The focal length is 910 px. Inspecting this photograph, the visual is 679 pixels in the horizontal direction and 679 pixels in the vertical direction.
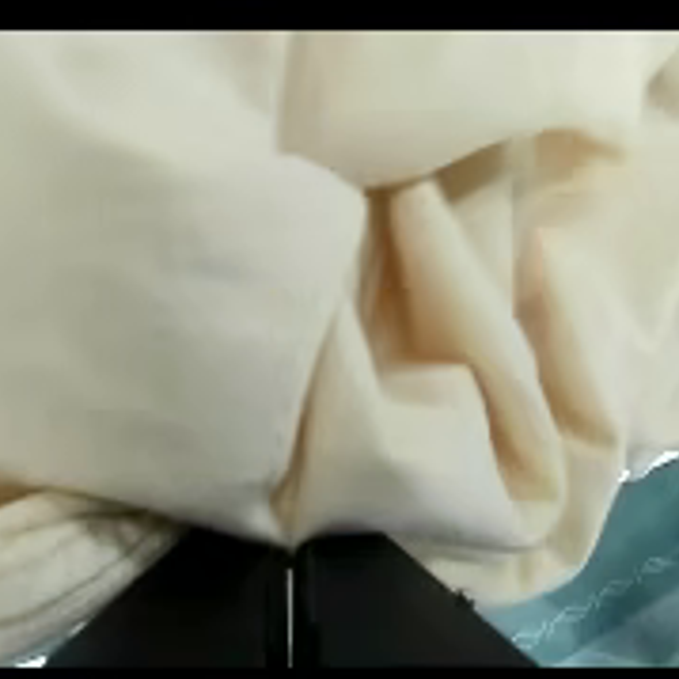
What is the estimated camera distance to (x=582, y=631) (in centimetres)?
37.4

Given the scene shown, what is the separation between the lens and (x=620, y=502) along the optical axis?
0.388 meters

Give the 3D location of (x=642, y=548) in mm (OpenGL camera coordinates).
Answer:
(135, -93, -409)

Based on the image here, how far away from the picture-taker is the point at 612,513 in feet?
1.265

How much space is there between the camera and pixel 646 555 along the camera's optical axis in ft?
1.357

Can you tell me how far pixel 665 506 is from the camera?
42.0 centimetres

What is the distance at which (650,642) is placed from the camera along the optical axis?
422 mm

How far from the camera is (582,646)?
374 mm

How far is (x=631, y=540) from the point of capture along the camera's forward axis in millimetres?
400

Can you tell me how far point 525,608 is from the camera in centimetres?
34.1
